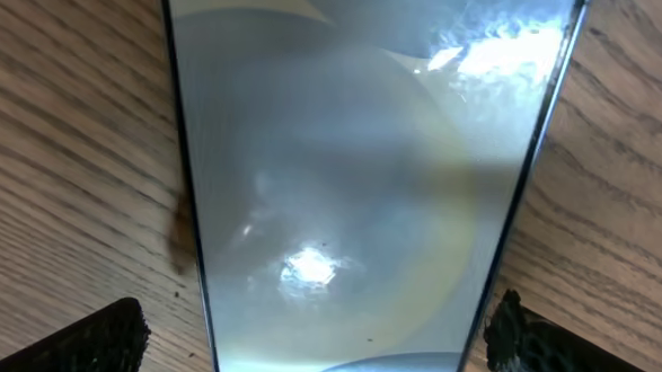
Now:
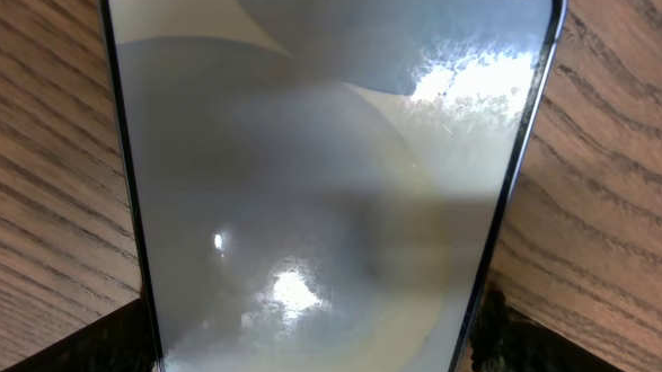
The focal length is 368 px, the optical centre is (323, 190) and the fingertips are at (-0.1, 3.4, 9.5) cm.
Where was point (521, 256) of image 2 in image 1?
[545, 217]
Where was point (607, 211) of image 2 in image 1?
[632, 172]
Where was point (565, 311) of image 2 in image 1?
[587, 270]
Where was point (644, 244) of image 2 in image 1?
out of view
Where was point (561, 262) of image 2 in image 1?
[584, 222]
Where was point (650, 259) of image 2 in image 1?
out of view
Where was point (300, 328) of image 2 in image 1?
[329, 286]
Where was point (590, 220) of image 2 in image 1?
[614, 181]
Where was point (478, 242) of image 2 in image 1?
[500, 217]
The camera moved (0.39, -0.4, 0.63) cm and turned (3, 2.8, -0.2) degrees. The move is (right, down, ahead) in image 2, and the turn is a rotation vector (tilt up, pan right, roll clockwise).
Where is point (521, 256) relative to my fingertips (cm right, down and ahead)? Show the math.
Match in image 1: (545, 217)
Lens distortion: small
With the camera's turn undone = (545, 217) rotated by (-3, -2.8, 0.2) degrees = (522, 236)
Disparity in y = 236 - 256 = -20 px
Pixels from centre = 236 - 190 = 46 px
Depth = (focal length × move down - pixels from centre × move ahead) / disparity = (368 × (-0.4) - 46 × 0.63) / (-20) = (-147.2 - 28.98) / (-20) = -176.18 / (-20) = 8.8 cm
Right of the camera = (x - centre x) × depth / focal length = (521 - 323) × 8.8 / 368 = 4.7 cm
Down from the camera = (y - centre y) × depth / focal length = (256 - 190) × 8.8 / 368 = 1.6 cm
From the fingertips = (right, down, depth) - fingertips = (4.7, 1.6, 8.8) - (-0.1, 3.4, 9.5) = (4.8, -1.8, -0.7) cm
Between the fingers? no
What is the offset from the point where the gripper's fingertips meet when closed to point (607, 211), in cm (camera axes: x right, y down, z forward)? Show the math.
Match in image 1: (632, 172)
Lens distortion: small
With the camera's turn undone = (632, 172) rotated by (-3, -2.8, 0.2) degrees = (602, 193)
Disparity in y = 193 - 211 = -18 px
Pixels from centre = 193 - 190 = 3 px
Depth = (focal length × move down - pixels from centre × move ahead) / disparity = (368 × (-0.4) - 3 × 0.63) / (-18) = (-147.2 - 1.89) / (-18) = -149.09 / (-18) = 8.3 cm
Right of the camera = (x - centre x) × depth / focal length = (607 - 323) × 8.3 / 368 = 6.4 cm
Down from the camera = (y - centre y) × depth / focal length = (211 - 190) × 8.3 / 368 = 0.5 cm
From the fingertips = (right, down, depth) - fingertips = (6.4, 0.5, 8.3) - (-0.1, 3.4, 9.5) = (6.5, -2.9, -1.2) cm
Between the fingers? no
